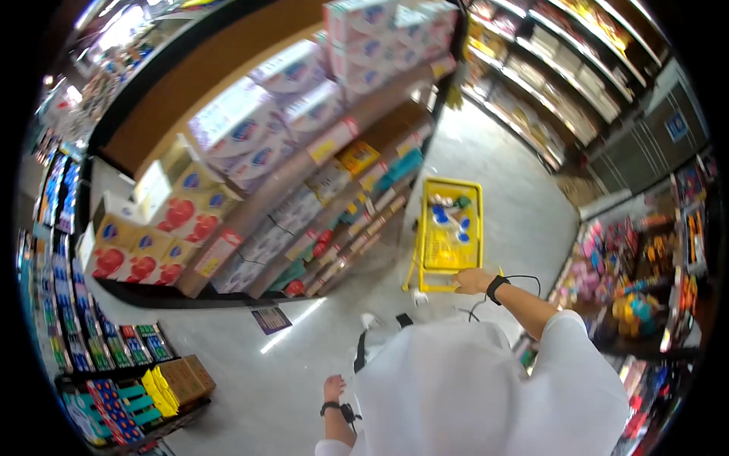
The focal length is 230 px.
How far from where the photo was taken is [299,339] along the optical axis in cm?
131.5

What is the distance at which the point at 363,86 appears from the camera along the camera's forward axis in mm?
317

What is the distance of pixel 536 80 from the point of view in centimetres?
110.3

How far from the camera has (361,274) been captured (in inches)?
55.09

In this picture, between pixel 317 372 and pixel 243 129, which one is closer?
pixel 243 129

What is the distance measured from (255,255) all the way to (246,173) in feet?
0.72

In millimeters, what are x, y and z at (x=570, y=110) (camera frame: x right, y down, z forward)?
(1504, -896, 1052)

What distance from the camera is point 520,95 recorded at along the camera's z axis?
1.49 metres

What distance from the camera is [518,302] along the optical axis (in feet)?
1.24

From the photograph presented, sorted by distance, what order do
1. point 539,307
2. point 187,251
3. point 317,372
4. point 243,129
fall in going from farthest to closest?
point 317,372
point 539,307
point 187,251
point 243,129

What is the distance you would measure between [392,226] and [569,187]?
1.77 metres

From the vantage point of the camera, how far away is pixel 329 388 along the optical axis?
0.59 metres

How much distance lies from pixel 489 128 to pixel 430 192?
3.896 feet

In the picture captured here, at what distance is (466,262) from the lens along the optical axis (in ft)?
3.51

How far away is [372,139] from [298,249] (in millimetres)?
348

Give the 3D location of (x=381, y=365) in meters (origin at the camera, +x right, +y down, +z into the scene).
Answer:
(0.023, 0.242, 0.368)

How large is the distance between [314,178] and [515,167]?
1.71m

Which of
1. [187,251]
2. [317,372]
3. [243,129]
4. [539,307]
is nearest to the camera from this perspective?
[243,129]

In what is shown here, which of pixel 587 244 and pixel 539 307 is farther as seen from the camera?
pixel 587 244

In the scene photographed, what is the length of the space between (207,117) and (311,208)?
318 mm

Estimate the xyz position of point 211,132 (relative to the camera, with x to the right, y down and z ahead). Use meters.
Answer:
(-0.172, -0.108, 0.196)

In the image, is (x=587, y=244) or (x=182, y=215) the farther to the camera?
(x=587, y=244)

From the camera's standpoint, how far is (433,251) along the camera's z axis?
3.804 feet
